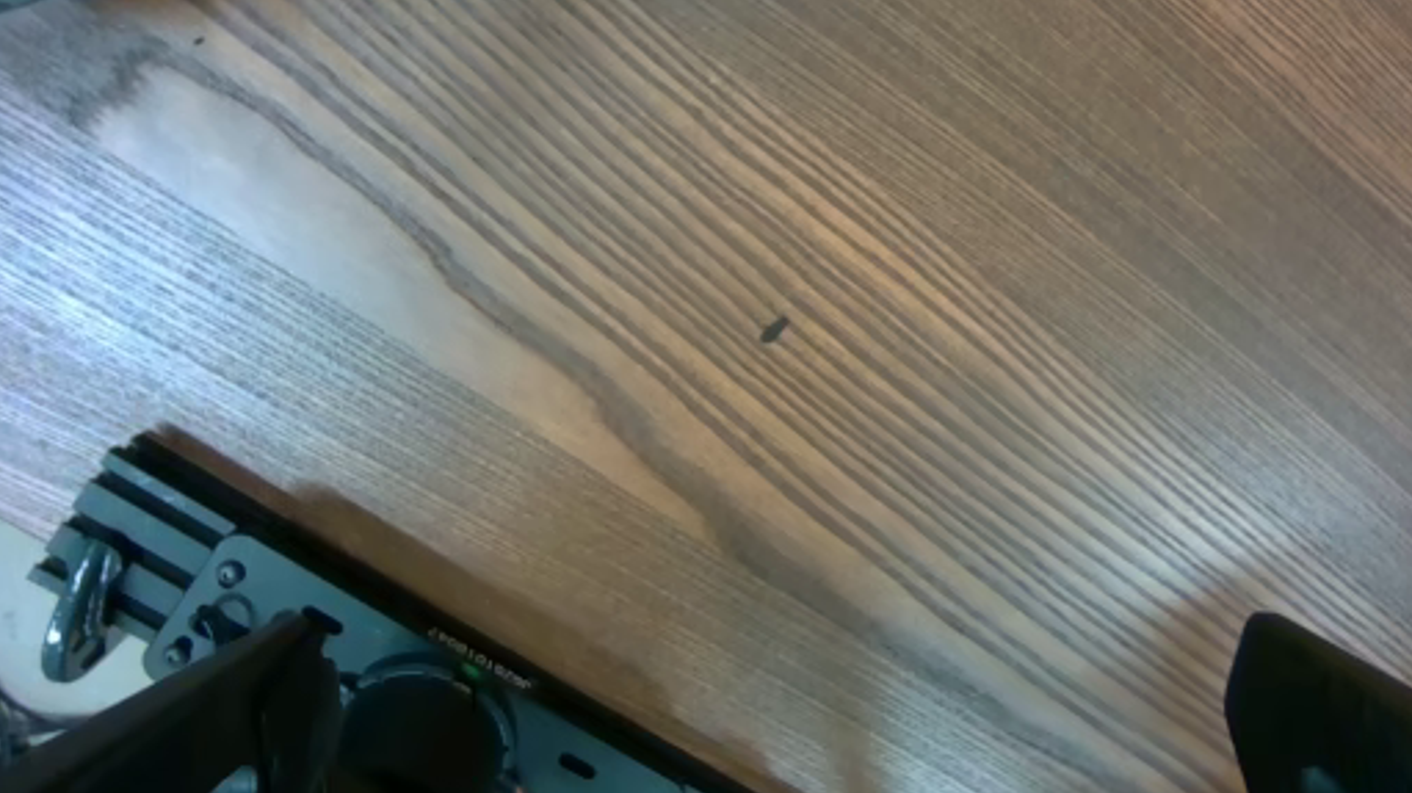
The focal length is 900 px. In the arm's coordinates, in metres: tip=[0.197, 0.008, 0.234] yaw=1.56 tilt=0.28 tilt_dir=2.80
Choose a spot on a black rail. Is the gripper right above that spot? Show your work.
Black rail: at (261, 570)
Where the gripper would land: (722, 309)
Gap right in the picture ~ -0.168 m
Gap up in the picture ~ -0.091 m
Picture right, in the arm's axes = (cos(yaw), sin(yaw)) = (cos(1.56), sin(1.56)) = (0.011, 1.000)
Picture up, in the arm's axes = (-sin(yaw), cos(yaw)) = (-1.000, 0.011)
Move = gap right * picture right + gap up * picture up = -0.168 * (0.011, 1.000) + (-0.091) * (-1.000, 0.011) = (0.089, -0.169) m
Goal = tip + move = (0.197, 0.008) + (0.089, -0.169) = (0.286, -0.161) m
Distance to move = sqrt(0.089**2 + (-0.169)**2) = 0.191 m
Lined up (within 0.02 m)? 0.191 >= 0.02, so no
